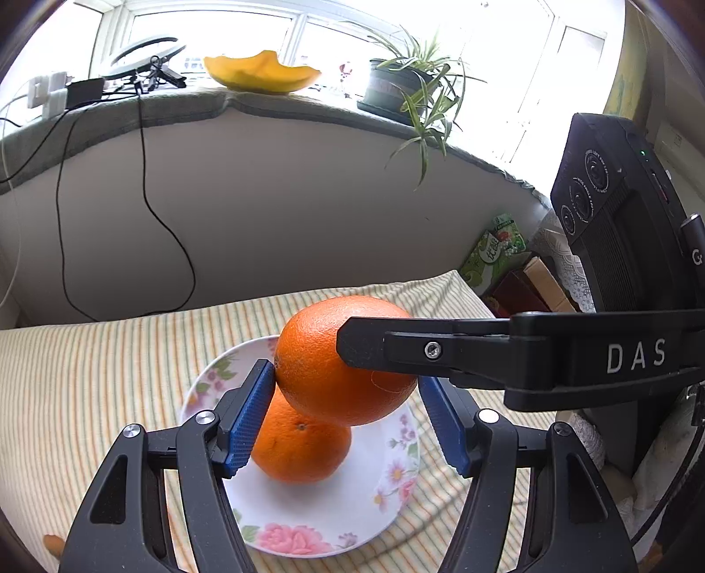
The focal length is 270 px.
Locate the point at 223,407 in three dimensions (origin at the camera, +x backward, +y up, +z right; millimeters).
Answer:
(-80, -39, -43)

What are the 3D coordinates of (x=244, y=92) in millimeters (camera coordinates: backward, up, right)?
(-255, 252, -129)

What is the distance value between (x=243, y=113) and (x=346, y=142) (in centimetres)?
16.3

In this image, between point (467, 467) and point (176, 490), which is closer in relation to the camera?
point (467, 467)

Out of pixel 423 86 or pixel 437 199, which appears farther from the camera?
pixel 437 199

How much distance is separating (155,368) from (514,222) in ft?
2.859

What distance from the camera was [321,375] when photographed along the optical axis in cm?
10.0

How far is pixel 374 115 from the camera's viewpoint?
369mm

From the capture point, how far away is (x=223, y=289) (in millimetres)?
464

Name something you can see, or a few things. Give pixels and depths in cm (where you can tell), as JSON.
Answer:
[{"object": "yellow bowl", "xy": [260, 75], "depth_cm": 24.5}, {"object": "black cable", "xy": [145, 198]}, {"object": "plant", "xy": [410, 83], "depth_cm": 33.4}, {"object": "plate", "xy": [308, 511], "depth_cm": 14.5}]

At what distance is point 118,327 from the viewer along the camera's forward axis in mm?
199

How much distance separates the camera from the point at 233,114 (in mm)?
264

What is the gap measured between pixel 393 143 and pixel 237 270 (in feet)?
1.138

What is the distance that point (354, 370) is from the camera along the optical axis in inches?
3.91

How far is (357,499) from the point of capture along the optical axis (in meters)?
0.156

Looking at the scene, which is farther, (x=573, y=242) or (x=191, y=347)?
(x=191, y=347)

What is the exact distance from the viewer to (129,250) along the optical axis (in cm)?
30.9

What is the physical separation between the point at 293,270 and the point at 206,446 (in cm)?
46.3
